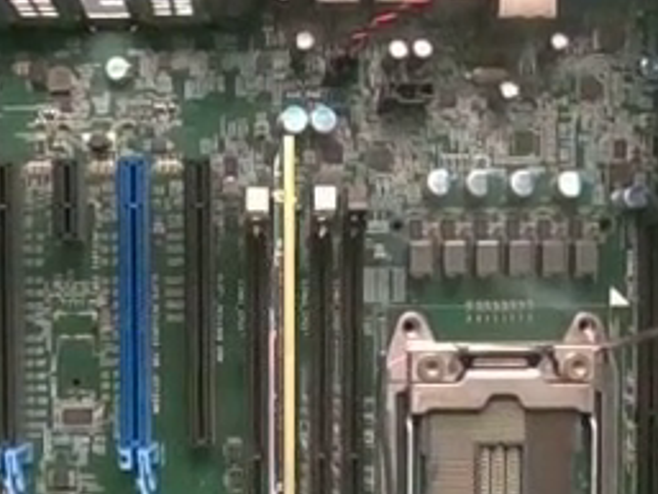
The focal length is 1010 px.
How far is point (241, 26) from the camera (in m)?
0.319
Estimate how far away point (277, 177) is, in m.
0.319
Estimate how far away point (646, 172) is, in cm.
32.0
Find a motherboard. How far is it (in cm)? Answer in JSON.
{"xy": [441, 247], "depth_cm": 31.8}
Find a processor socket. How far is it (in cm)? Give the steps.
Pixel: (497, 472)
Opposite edges: (380, 472), (618, 472)
Apparent size = 618 - 380 = 238 px
Actual size ≈ 7.6 cm
Depth = focal length · actual size / apparent size = 1010 · 7.6 / 238 = 32.3 cm
